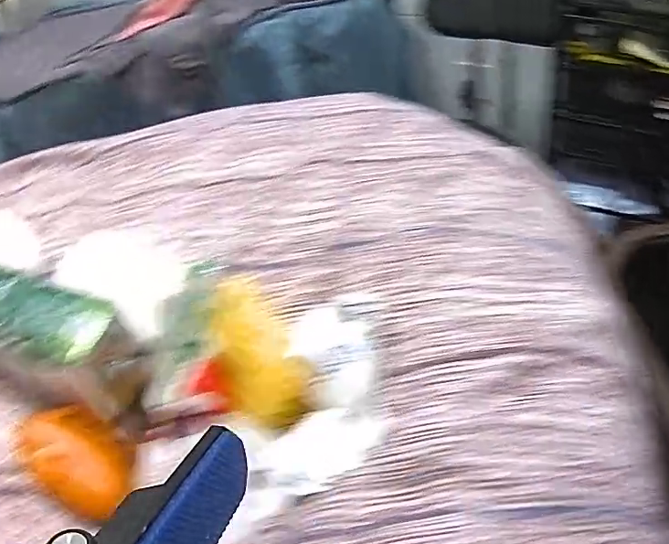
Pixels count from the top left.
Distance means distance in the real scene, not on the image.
I want to know how far the spot at (21, 326) is from the spot at (407, 12).
1.241 m
how far away is the spot at (139, 141) from the camera in this shot
0.477 m
What's the camera depth reading for the spot at (21, 326)?
0.252 m
Find the distance between the spot at (407, 12) and the camera.
1.258 m
What is the Euclidean distance between the spot at (139, 141) and the spot at (317, 210)?
0.234 m
